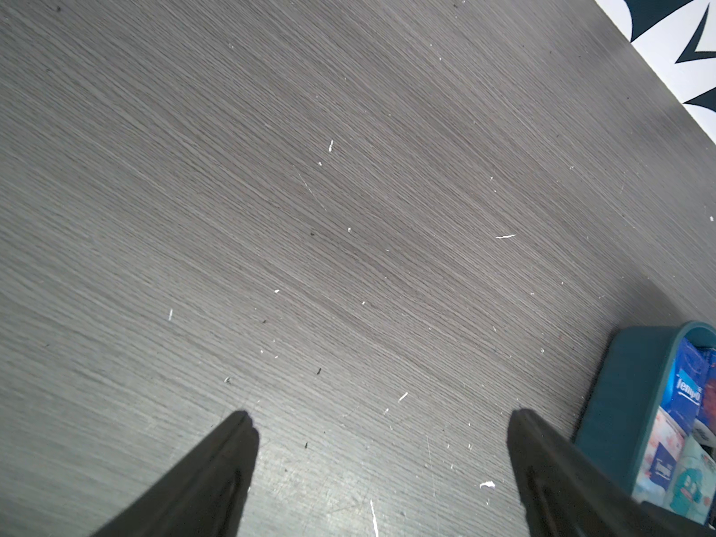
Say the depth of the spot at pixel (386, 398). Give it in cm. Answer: Looks like 24.7 centimetres.
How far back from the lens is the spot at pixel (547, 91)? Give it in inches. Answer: About 12.8 inches from the camera.
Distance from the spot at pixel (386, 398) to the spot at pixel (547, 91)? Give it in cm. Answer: Around 35.8 centimetres, point to point.
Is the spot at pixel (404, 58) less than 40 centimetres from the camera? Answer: yep
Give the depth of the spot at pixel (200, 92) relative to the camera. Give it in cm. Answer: That's 22.8 centimetres.
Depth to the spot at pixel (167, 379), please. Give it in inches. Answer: Maybe 8.3 inches.
